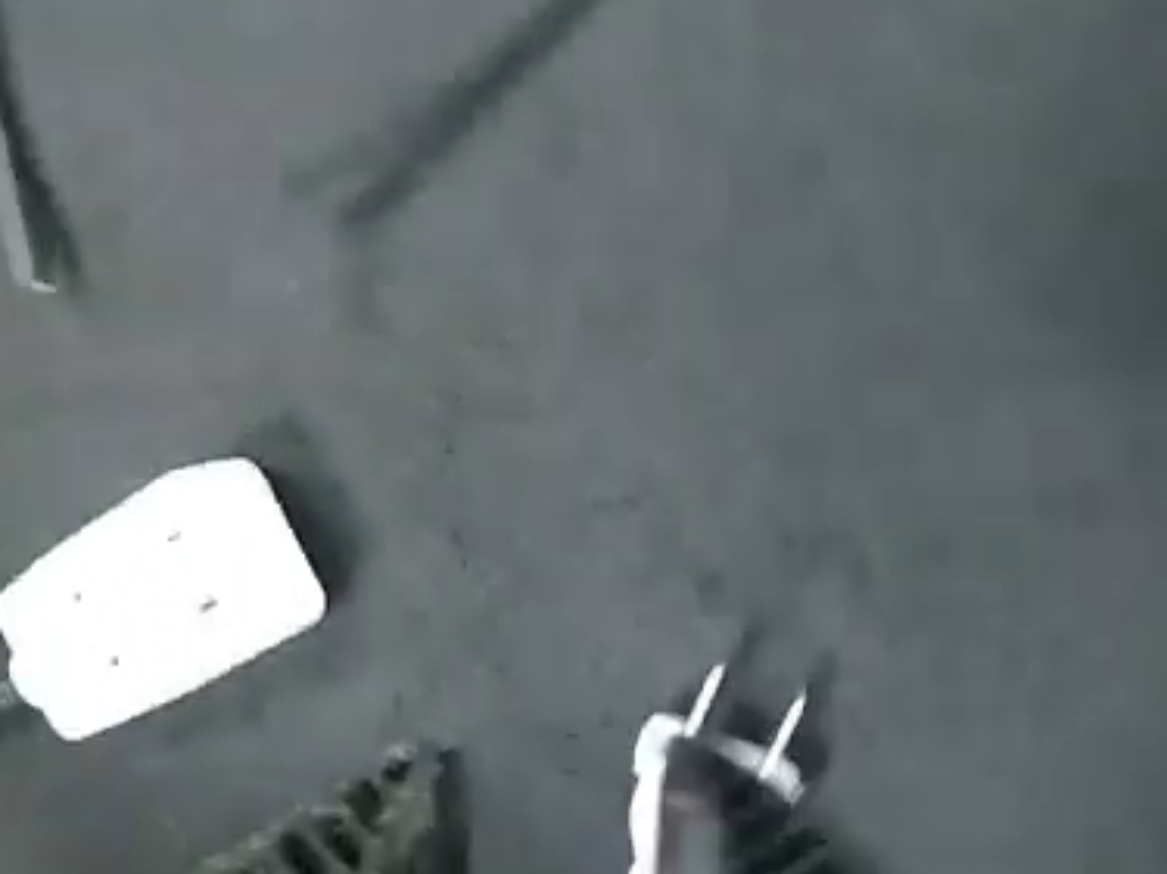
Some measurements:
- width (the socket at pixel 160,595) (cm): 3.4
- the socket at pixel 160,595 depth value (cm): 23.3
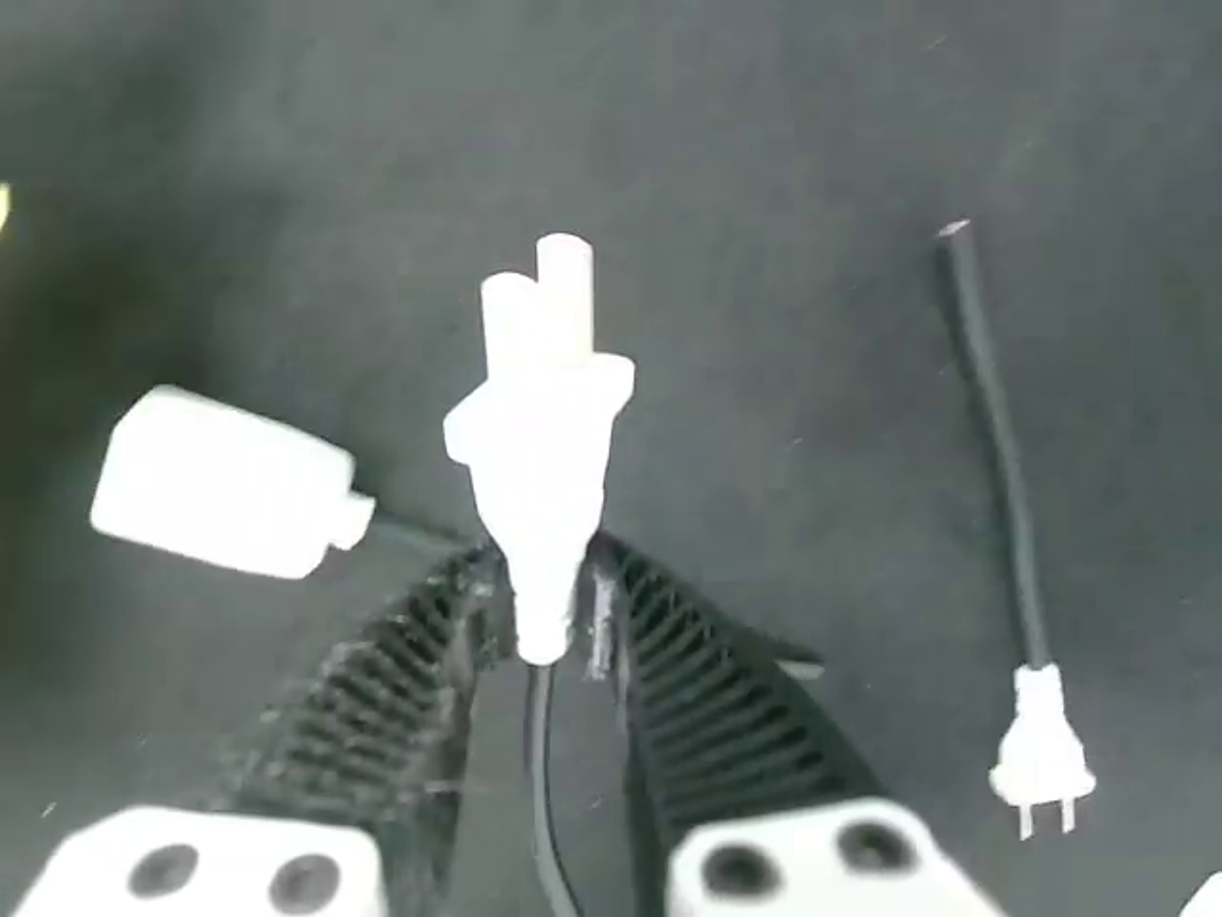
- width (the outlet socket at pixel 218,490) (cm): 3.6
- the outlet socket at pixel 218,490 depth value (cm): 19.3
